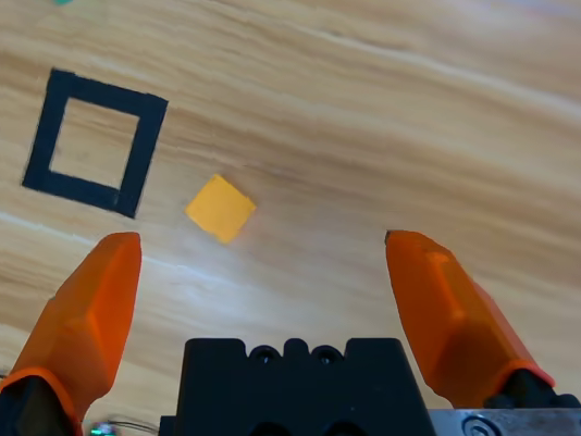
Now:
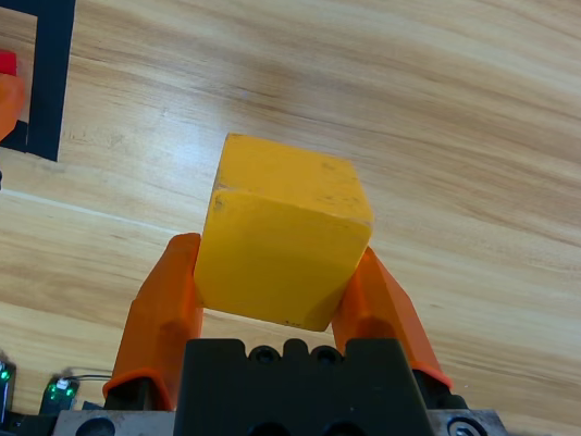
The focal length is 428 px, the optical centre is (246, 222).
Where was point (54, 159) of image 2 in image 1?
[133, 217]
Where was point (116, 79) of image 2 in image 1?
[188, 159]
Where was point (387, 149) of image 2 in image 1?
[390, 214]
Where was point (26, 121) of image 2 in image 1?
[118, 187]
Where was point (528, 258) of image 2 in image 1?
[521, 311]
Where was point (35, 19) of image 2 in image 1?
[138, 118]
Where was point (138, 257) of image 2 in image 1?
[188, 302]
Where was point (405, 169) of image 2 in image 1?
[405, 230]
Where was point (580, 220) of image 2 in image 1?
[557, 276]
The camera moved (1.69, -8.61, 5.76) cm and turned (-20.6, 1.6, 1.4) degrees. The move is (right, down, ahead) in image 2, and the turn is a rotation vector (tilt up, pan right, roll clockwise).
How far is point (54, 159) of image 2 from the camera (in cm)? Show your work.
In image 1: (133, 217)
Lens distortion: small
Without the rotation = (133, 217) rotated by (20.6, -1.6, -1.4) degrees = (109, 58)
Parallax in y = 58 - 159 = -101 px
Pixels from centre = 58 - 222 = -164 px
Depth = (focal length * move down - pixels from centre * move ahead) / parallax = (428 * (-8.61) - (-164) * 5.76) / (-101) = (-3685.08 - (-944.64)) / (-101) = -2740.44 / (-101) = 27.1 cm
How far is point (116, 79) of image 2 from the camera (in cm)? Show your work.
In image 1: (188, 159)
Lens distortion: small
Without the rotation = (188, 159) rotated by (20.6, -1.6, -1.4) degrees = (163, -14)
Parallax in y = -14 - 79 = -93 px
Pixels from centre = -14 - 222 = -236 px
Depth = (focal length * move down - pixels from centre * move ahead) / parallax = (428 * (-8.61) - (-236) * 5.76) / (-93) = (-3685.08 - (-1359.36)) / (-93) = -2325.72 / (-93) = 25.0 cm
